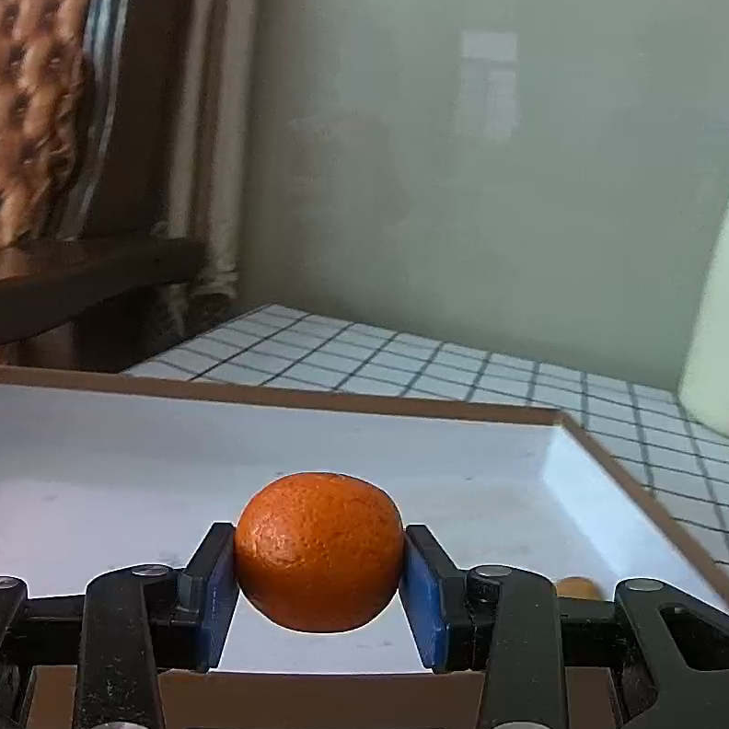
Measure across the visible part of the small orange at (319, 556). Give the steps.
Actual size: about 3.2 cm
Edge pixels: (319, 472), (319, 631)
Apparent size = 631 - 472 = 159 px
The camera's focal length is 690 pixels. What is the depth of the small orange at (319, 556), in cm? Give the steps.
Distance from the camera = focal length * actual size / apparent size = 690 * 3.2 / 159 = 13.9 cm
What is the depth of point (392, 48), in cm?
65.2
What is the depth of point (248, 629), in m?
0.253
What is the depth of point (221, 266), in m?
0.742
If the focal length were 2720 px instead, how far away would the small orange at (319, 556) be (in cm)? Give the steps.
Distance from the camera = focal length * actual size / apparent size = 2720 * 3.2 / 159 = 54.7 cm
